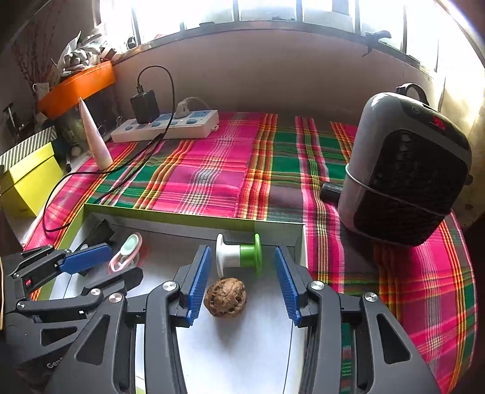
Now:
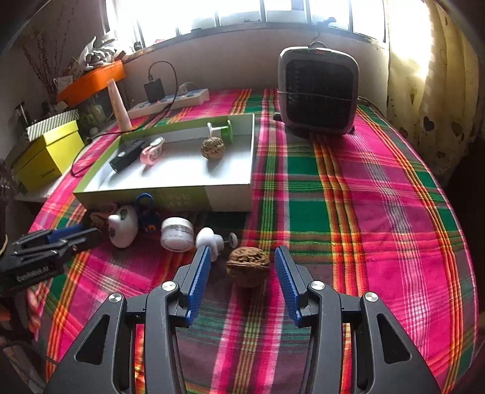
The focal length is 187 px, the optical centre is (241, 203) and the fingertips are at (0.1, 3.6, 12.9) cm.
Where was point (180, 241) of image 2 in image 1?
out of view
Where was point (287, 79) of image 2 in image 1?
[377, 163]
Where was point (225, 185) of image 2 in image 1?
out of view
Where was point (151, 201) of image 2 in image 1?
out of view
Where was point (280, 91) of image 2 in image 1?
[356, 180]
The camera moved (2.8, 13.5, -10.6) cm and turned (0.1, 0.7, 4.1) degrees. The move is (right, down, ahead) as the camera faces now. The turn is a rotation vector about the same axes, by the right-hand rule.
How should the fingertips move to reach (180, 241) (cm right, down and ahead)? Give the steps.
Match in image 1: out of view, so can't triangulate
Estimated depth ≈ 13.6 cm
Right of the camera ≈ -4.7 cm
Down from the camera ≈ 2.9 cm
Offset = (right, down, depth) − fingertips = (-4.7, 2.9, 13.6) − (0.1, 3.6, 12.9) = (-4.8, -0.7, 0.7) cm
Between the fingers? maybe
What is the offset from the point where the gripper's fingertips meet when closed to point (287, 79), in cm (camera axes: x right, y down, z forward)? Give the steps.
Match in image 1: (377, 163)
Lens distortion: too large to triangulate
Estimated depth ≈ 20.9 cm
Right of the camera ≈ 6.4 cm
Down from the camera ≈ -16.9 cm
Offset = (right, down, depth) − fingertips = (6.4, -16.9, 20.9) − (0.1, 3.6, 12.9) = (6.3, -20.5, 8.0) cm
Between the fingers? no
